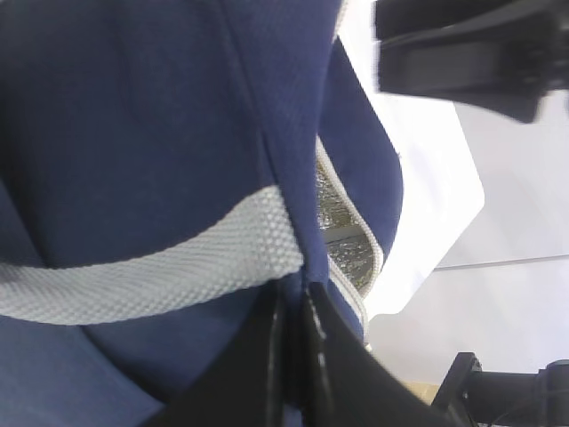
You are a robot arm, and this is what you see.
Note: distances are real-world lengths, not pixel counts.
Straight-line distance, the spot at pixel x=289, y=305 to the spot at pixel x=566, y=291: 692 millimetres.
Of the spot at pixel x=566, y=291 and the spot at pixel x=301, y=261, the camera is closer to the spot at pixel x=301, y=261.
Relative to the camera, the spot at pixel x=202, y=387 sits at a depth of 71 millimetres.
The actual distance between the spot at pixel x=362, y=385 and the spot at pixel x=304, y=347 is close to 26 millimetres.
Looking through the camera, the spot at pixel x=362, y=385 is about 71 millimetres away.
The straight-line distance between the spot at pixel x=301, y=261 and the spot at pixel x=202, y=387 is 43 millimetres.
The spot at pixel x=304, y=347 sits 96 millimetres from the camera.
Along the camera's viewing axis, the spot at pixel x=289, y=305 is 103 millimetres out.
